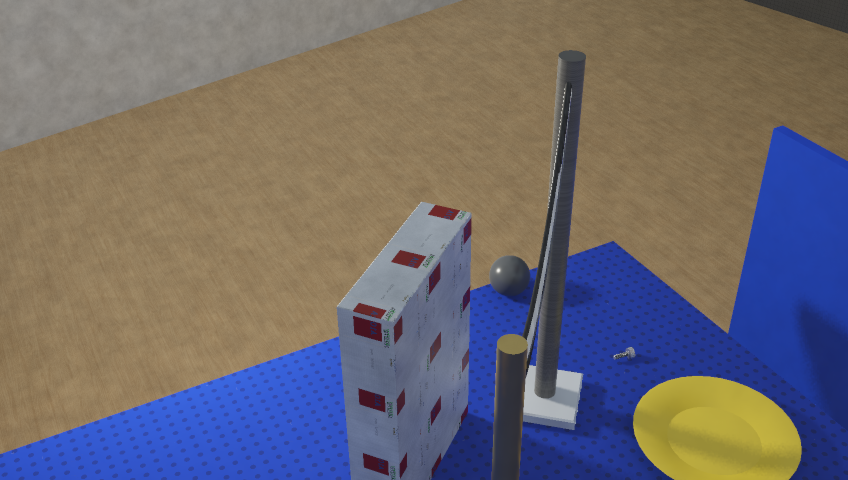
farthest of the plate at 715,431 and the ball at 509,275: ball
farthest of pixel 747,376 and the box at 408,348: pixel 747,376
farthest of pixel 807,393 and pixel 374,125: pixel 374,125
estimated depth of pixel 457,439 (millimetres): 1104
